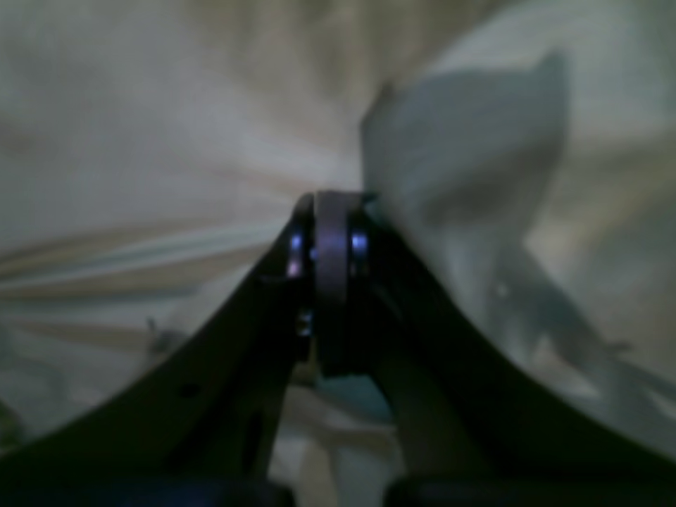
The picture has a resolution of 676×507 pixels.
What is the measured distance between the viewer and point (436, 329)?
6.9 centimetres

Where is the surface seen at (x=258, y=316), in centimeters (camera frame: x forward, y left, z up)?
(7.2, 1.5, -1.2)

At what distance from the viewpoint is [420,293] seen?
79 millimetres

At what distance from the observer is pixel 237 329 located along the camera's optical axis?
6.9 centimetres

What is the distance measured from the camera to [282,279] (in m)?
0.08

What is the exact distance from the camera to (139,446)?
4.7 cm

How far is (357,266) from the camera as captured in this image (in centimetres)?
8.8

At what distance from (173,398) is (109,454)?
10 millimetres

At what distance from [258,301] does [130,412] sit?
3.0cm

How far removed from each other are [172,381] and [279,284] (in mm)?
29

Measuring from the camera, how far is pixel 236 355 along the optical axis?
0.207 feet

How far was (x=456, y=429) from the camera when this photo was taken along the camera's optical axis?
56 mm

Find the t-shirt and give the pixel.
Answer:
[97, 141]

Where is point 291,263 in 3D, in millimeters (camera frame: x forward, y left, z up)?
(87, 10, -2)
